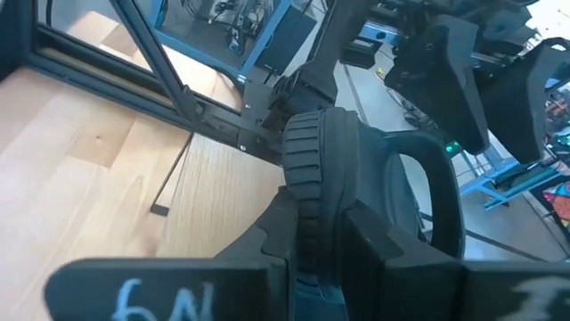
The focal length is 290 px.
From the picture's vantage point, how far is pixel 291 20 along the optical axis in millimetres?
2145

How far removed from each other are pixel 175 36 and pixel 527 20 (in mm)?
1646

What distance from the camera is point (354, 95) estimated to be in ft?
11.27

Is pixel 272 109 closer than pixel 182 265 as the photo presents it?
No

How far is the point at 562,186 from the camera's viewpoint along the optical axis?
389.7 centimetres

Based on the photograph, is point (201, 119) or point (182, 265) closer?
point (182, 265)

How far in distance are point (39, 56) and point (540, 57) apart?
1.638 feet

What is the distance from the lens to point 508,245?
10.394 feet

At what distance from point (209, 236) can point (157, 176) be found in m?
0.10

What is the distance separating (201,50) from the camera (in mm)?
1589

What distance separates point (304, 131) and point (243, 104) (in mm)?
391

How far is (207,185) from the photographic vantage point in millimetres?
403

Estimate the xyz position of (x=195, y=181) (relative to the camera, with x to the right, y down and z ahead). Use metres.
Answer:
(-0.121, 0.030, 0.396)

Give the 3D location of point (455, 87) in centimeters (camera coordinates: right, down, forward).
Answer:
(10.2, -4.2, 17.1)

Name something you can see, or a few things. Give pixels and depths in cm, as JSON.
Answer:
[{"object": "ribbed sole", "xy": [313, 179], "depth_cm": 9.8}]

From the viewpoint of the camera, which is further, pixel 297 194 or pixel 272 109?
pixel 272 109

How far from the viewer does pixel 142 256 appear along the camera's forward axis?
303mm

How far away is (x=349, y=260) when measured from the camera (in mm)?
81
